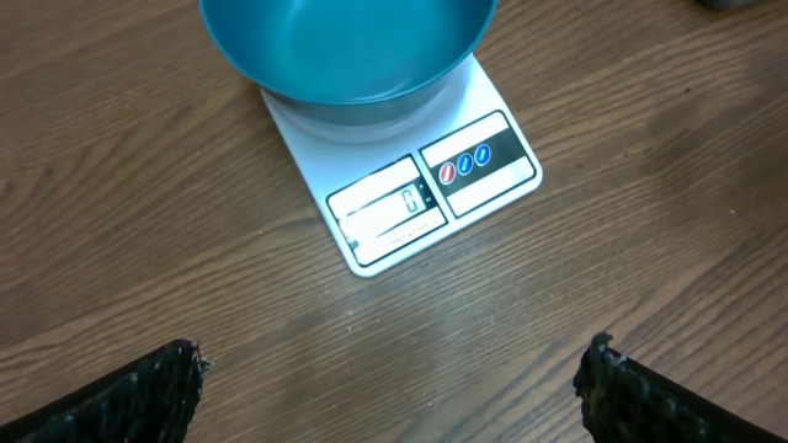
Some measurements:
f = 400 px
Operator: depth of the scale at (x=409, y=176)
A rough figure will do.
Robot: Roughly 28cm from the viewpoint.
Operator: Does the scale sit on the left-hand side of the gripper in this picture? Reply YES or NO.
Robot: NO
